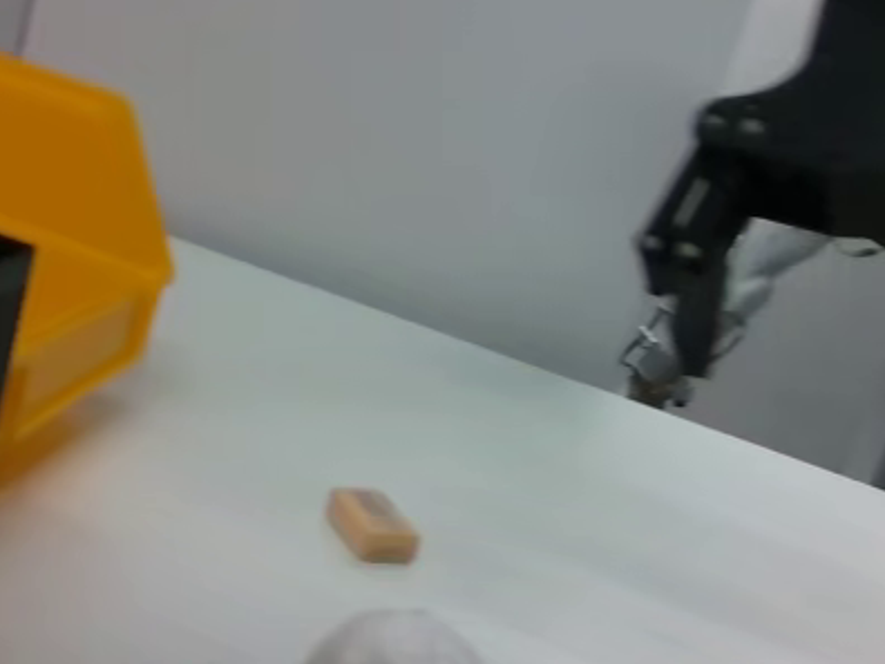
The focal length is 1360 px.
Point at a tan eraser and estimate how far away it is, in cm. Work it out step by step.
Position in the image: (367, 515)
Edges: (344, 491), (400, 563)
Size in the image = sqrt((400 - 344)^2 + (563 - 491)^2) = 91 px
Real size ≈ 3.4 cm
Depth = focal length * real size / size in the image = 1360 * 3.4 / 91 = 50.8 cm
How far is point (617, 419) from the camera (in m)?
0.714
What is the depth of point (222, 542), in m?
0.457
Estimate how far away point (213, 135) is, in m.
0.831
